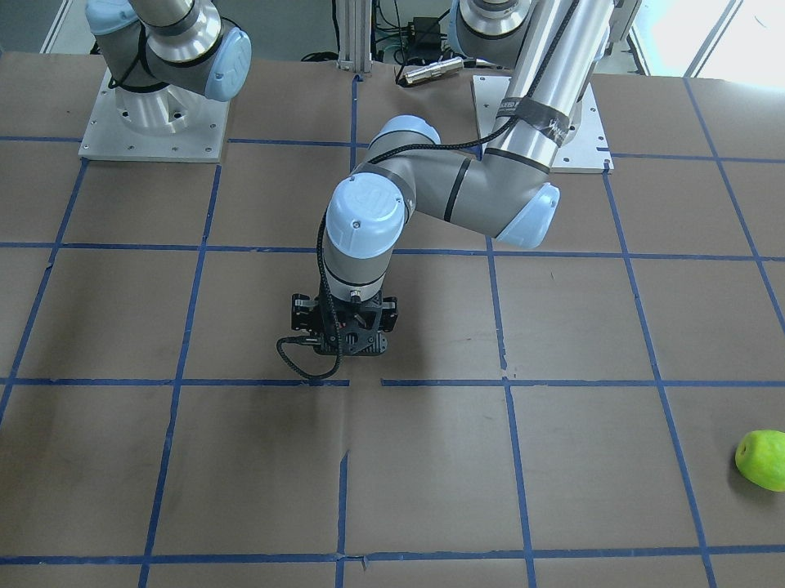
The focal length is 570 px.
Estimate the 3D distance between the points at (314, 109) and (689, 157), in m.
0.745
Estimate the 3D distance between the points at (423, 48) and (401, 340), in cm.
168.8
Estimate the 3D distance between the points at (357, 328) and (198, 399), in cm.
31.0
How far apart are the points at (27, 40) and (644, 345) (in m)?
2.728
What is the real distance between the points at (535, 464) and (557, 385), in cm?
13.0
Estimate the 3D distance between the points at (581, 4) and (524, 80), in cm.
8.7
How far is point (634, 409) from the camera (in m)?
0.857
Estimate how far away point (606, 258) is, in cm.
98.7
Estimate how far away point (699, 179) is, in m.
1.092
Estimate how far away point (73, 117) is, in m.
1.096
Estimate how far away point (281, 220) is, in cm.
99.5
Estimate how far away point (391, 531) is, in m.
0.750
